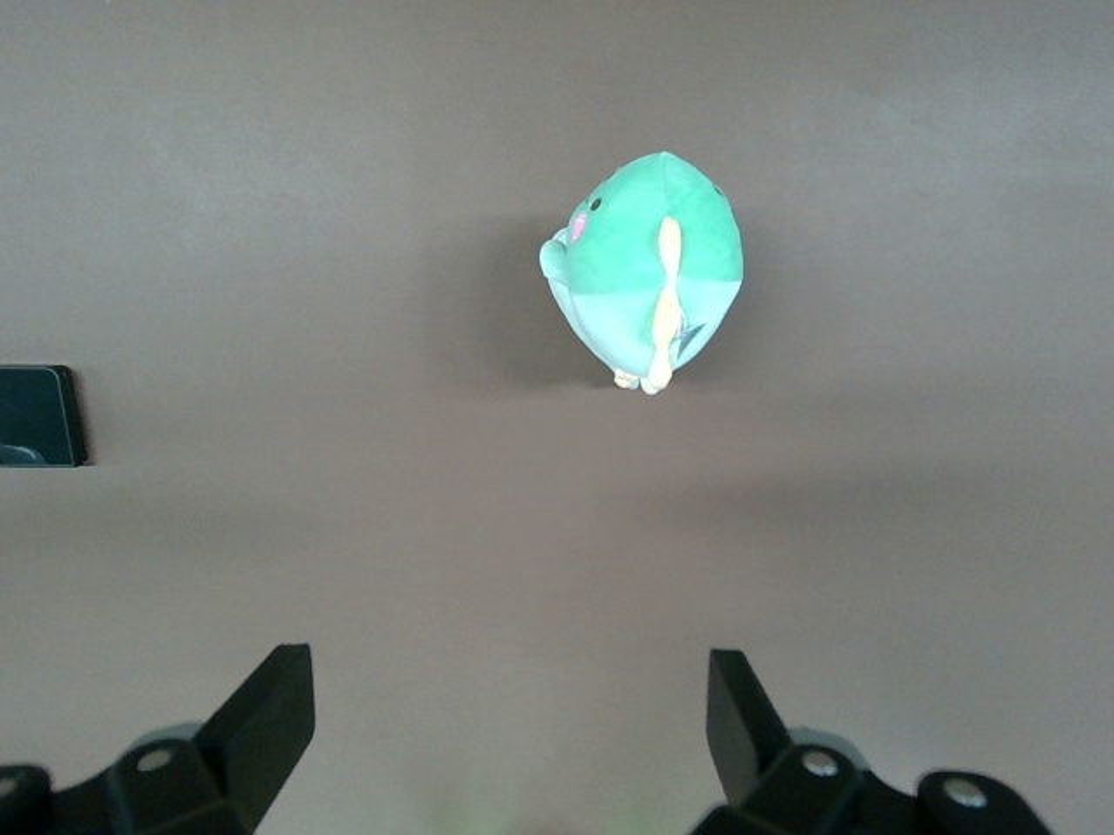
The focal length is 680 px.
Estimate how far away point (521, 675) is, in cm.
62.2
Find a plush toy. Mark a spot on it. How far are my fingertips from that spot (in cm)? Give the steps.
Where the fingertips would meet: at (517, 665), depth ≈ 16.4 cm
Plush toy: at (644, 265), depth ≈ 36.1 cm
Forward = object depth - fingertip depth = 36.1 - 16.4 = 19.7 cm
Right of the fingertips ≈ 5.6 cm
Down from the fingertips ≈ -14.3 cm
Total distance = sqrt(forward^2 + right^2 + down^2) = sqrt(19.7^2 + 5.6^2 + (-14.3)^2) = 25.0 cm
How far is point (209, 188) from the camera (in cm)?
51.7
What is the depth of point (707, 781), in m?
0.654
